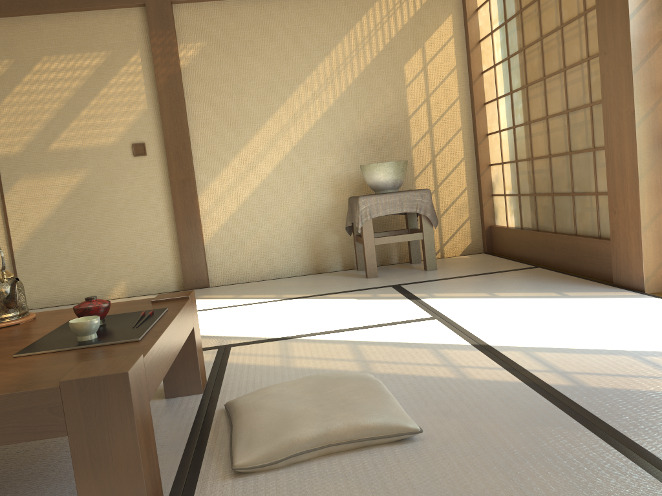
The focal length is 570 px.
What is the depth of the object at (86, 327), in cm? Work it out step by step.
Endpoints: (68, 324), (100, 324)
Actual span ≈ 8.0 cm
Apparent span = 100 - 68 = 32 px
Distance = focal length · actual span / apparent span = 570 · 8.0 / 32 = 142.5 cm
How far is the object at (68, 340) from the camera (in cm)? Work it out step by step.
Endpoints: (14, 356), (167, 309)
Actual span ≈ 44.5 cm
Apparent span = √((167 - 14)² + (356 - 309)²) = 160 px
Distance = focal length · actual span / apparent span = 570 · 44.5 / 160 = 158.5 cm
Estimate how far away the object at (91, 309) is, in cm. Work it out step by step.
Endpoints: (73, 306), (105, 316)
Actual span ≈ 9.5 cm
Apparent span = √((105 - 73)² + (316 - 306)²) = 34 px
Distance = focal length · actual span / apparent span = 570 · 9.5 / 34 = 159.3 cm
